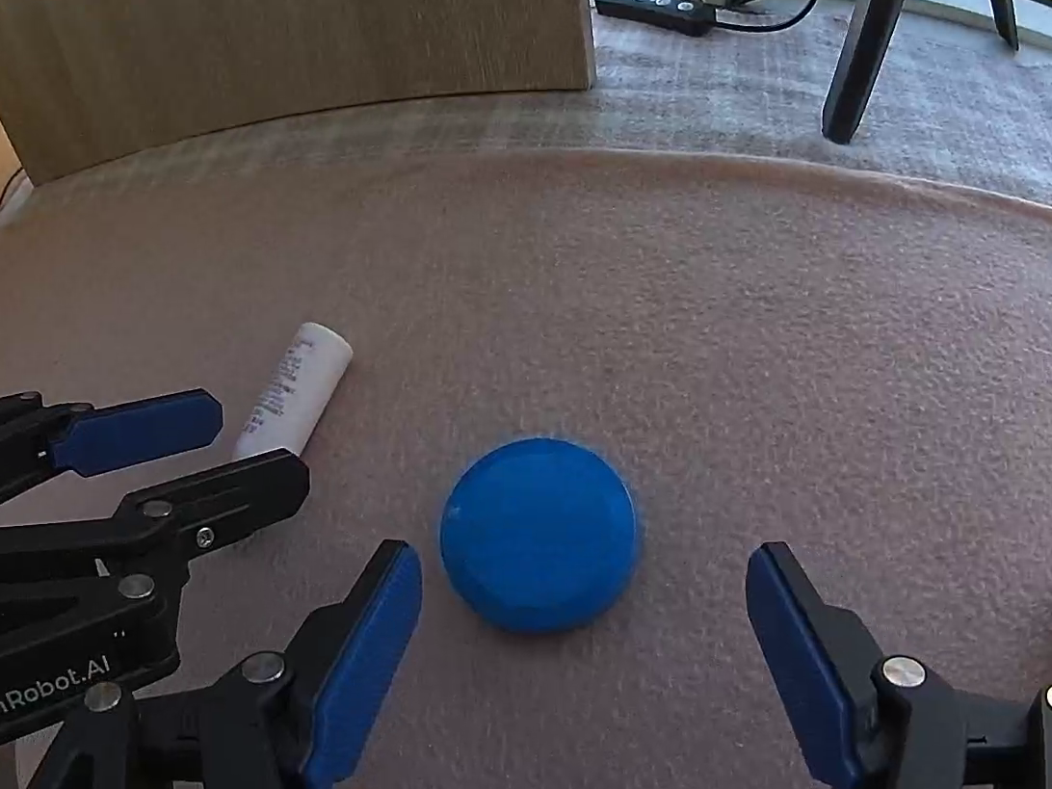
[request] Sweeping your gaze up the frame from its lower edge, which would you notice first, the switch or the blue round disc?
[reply] the blue round disc
[request] Suppose someone insists the blue round disc is not closer to the camera than the switch. Are they wrong or right?
[reply] wrong
[request] A curtain is lowered over the photo from its top edge. Which of the switch or the blue round disc gets covered first?
[reply] the switch
